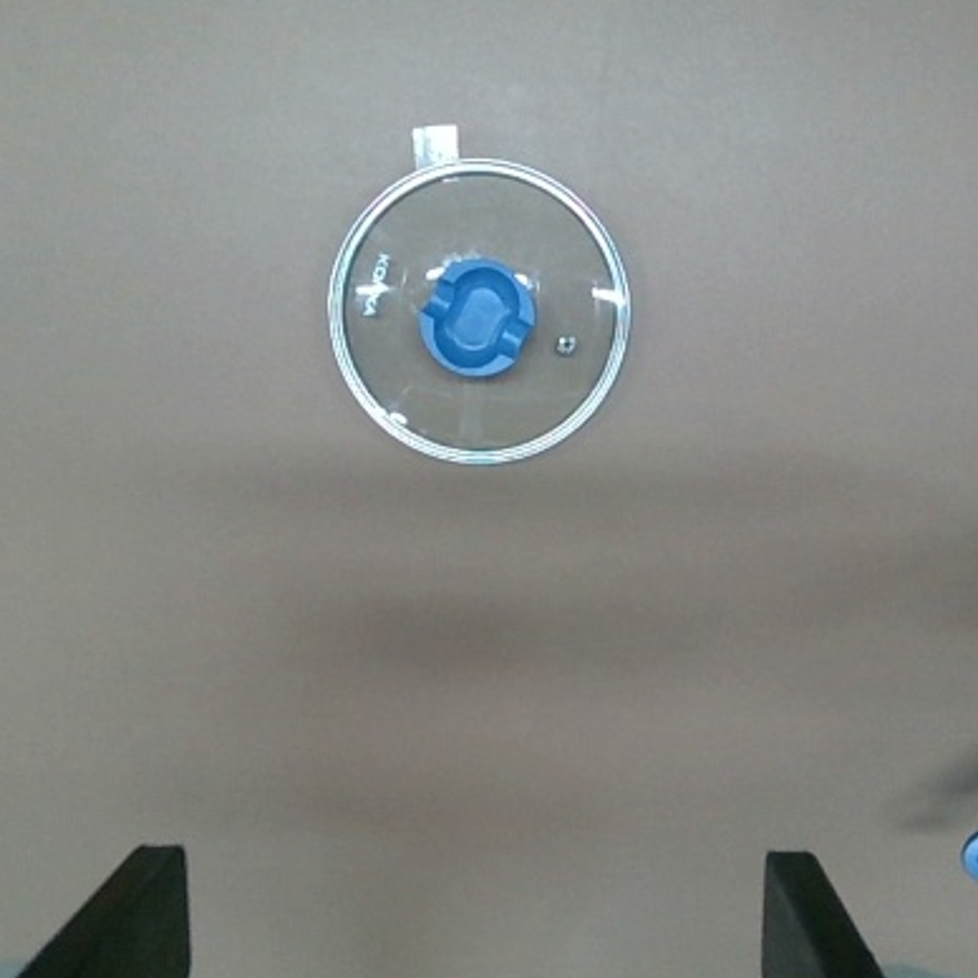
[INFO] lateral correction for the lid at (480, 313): left
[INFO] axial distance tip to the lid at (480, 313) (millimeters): 370
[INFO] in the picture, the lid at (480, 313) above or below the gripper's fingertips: above
